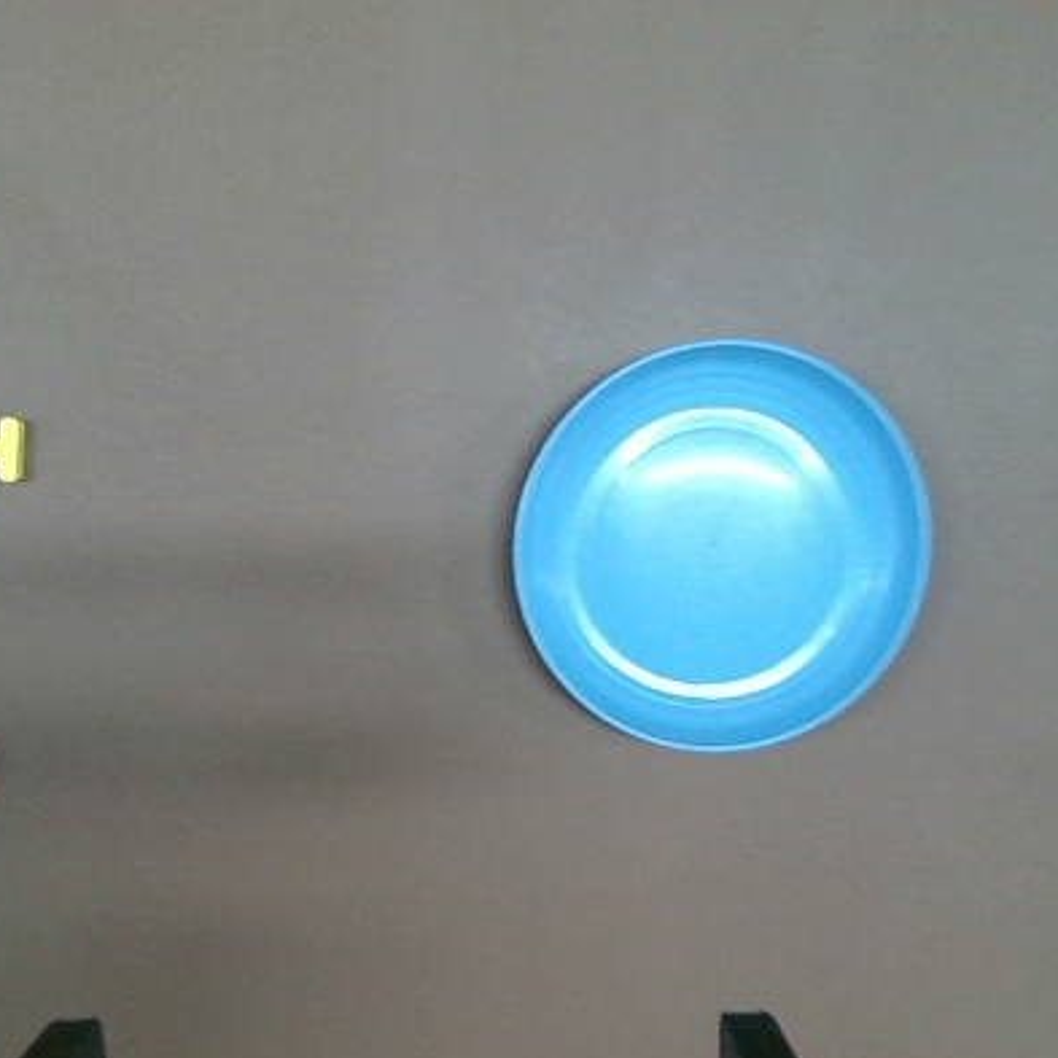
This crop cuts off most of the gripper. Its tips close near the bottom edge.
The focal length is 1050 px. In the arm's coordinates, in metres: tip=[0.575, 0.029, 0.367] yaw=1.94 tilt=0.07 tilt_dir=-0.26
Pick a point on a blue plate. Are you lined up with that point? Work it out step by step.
Blue plate: pixel (722, 547)
Where the gripper would land: (486, 641)
Error right in the image: about 0.117 m
Error up in the image: about 0.047 m
Image right, in the arm's axes = (cos(yaw), sin(yaw)) = (cos(1.94), sin(1.94)) = (-0.361, 0.933)
Image up, in the arm's axes = (-sin(yaw), cos(yaw)) = (-0.933, -0.361)
Move = error right * image right + error up * image up = 0.117 * (-0.361, 0.933) + 0.047 * (-0.933, -0.361) = (-0.086, 0.092) m
Goal = tip + move = (0.575, 0.029) + (-0.086, 0.092) = (0.489, 0.121) m
Distance to move = sqrt((-0.086)^2 + 0.092^2) = 0.126 m
Lined up (within 0.02 m)? 0.126 >= 0.02, so no
